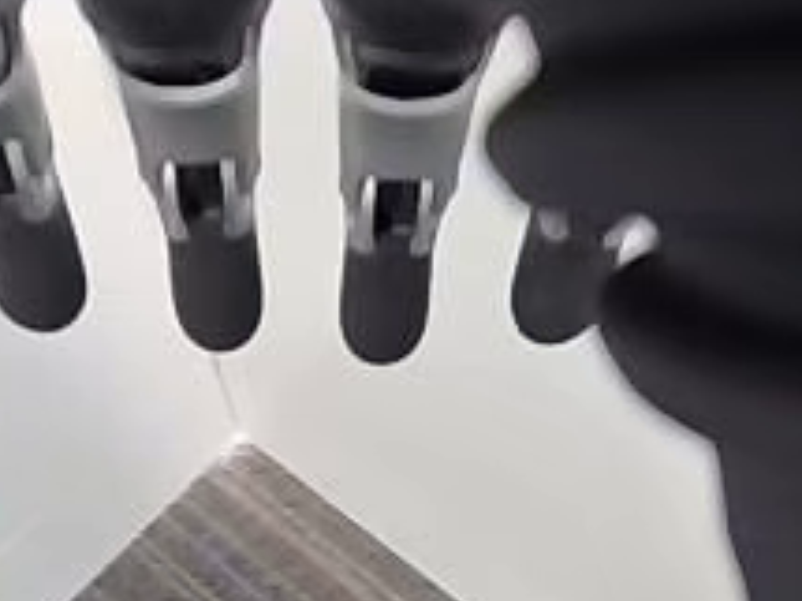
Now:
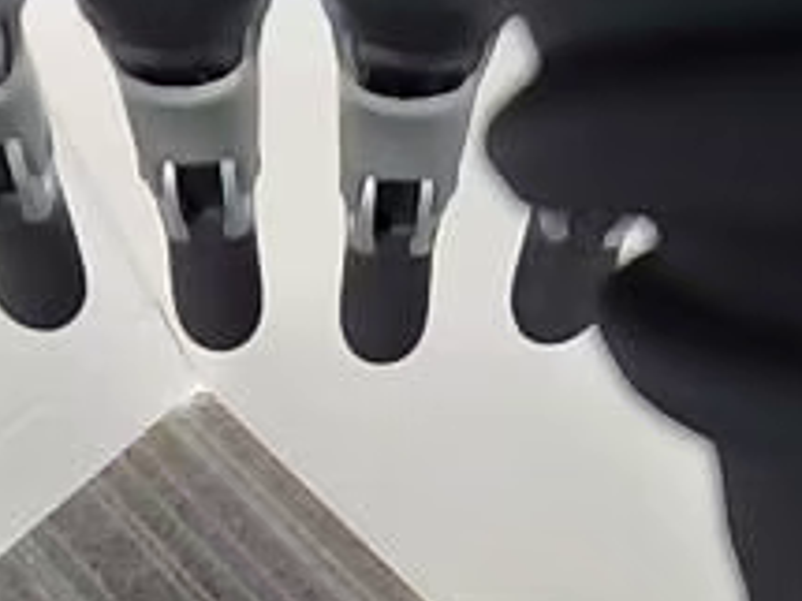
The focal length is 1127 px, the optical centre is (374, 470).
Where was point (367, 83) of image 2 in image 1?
on the gripper
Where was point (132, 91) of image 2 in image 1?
on the gripper
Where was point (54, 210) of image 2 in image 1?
on the gripper
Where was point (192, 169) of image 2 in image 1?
on the gripper
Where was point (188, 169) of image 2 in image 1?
on the gripper
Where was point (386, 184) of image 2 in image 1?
on the gripper
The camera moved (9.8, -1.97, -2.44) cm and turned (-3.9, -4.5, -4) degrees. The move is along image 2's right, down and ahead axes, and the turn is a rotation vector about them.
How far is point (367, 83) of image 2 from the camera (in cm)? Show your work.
Match in image 1: it moves with the camera, so can't triangulate
Estimated depth ≈ 13.4 cm
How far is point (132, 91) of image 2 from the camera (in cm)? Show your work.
Match in image 1: it moves with the camera, so can't triangulate
Estimated depth ≈ 13.2 cm
